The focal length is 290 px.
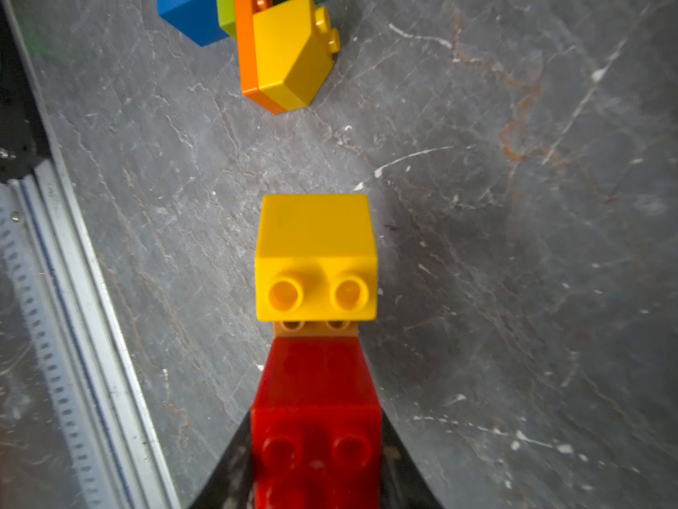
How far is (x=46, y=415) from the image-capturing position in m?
0.269

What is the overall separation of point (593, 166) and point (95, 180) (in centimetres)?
31.4

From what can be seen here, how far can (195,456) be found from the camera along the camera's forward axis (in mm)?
218

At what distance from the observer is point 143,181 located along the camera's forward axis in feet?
0.657

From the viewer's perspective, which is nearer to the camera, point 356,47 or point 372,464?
point 372,464

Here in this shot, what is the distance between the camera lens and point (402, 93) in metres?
0.147

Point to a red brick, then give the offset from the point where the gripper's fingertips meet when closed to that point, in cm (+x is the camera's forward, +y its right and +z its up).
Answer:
(316,383), offset (-1.9, -0.1, 1.9)

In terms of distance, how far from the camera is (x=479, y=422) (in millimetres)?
155

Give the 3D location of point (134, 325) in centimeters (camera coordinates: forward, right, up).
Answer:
(22.1, -16.6, -5.4)

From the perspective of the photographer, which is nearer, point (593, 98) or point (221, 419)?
point (593, 98)

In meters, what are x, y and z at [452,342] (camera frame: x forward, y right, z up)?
(0.154, 0.059, -0.043)

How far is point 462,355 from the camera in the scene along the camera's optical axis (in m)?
0.154

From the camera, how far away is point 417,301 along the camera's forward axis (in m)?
0.157

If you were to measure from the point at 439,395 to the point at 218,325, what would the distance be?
14.8 cm

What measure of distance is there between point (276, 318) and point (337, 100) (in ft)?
0.402

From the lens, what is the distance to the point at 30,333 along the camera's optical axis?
261 mm

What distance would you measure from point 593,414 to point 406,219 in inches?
4.75

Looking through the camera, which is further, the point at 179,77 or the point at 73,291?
the point at 73,291

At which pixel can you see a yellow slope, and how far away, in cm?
[316, 246], 8.2 cm
